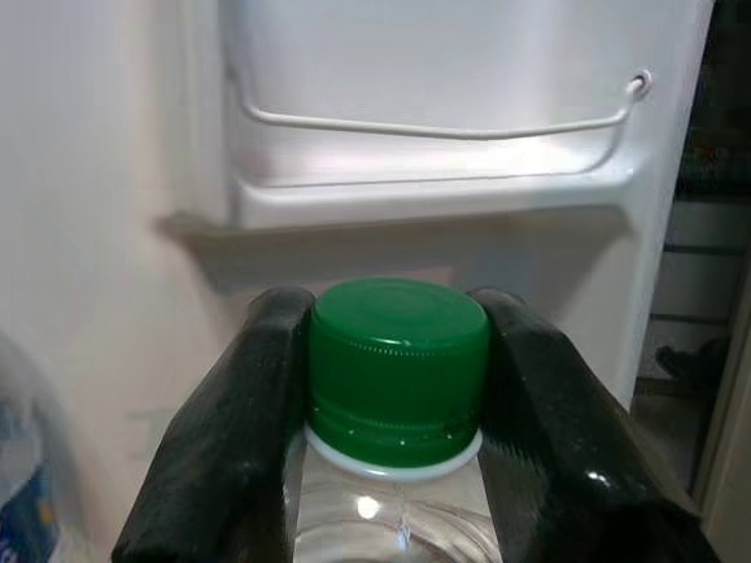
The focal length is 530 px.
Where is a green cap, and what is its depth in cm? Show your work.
Location: (398, 345)
Opposite edges: (310, 366), (482, 378)
Span in the image = √((482 − 310)² + (378 − 366)²) = 172 px
Physical span ≈ 2.5 cm
Depth = focal length × physical span / span in the image = 530 × 2.5 / 172 = 7.7 cm
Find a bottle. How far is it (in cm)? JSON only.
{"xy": [370, 356], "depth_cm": 7.1}
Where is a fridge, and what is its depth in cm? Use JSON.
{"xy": [236, 173], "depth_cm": 20.0}
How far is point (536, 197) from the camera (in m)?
0.228
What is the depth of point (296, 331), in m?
0.078
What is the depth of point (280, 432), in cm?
6.1
